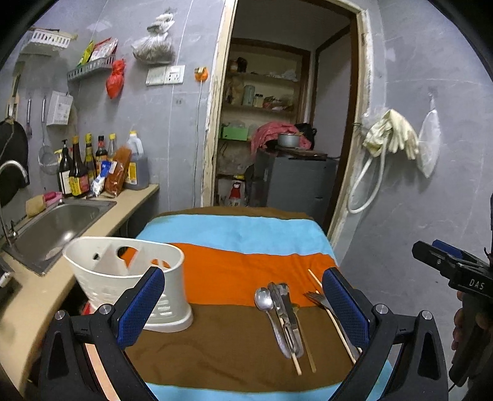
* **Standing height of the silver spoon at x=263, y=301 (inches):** 0.7
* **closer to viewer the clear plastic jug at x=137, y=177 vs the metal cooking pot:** clear plastic jug
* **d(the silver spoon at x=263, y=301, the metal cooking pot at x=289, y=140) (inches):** 52.7
